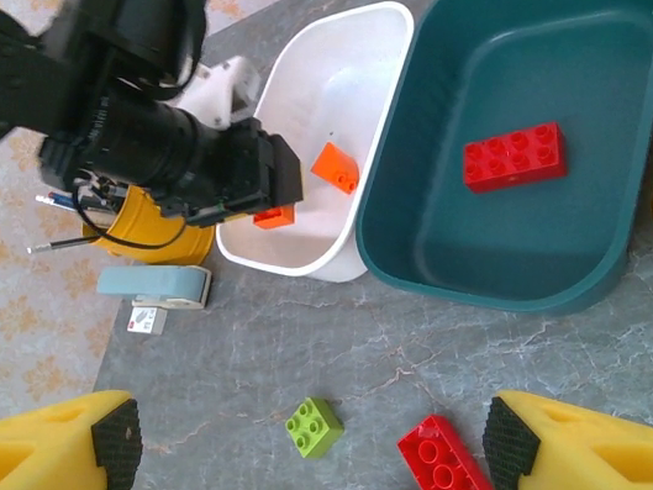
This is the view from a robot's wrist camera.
> Suppose a gust pushed the red brick at column 448, row 474 leftward in the camera's view. Would that bring it nearer to the lime brick at column 314, row 426 side to side?
yes
> The arm nudges the lime brick at column 314, row 426 directly toward the red brick at column 448, row 474. In which image direction does the lime brick at column 314, row 426 move, right or left?
right
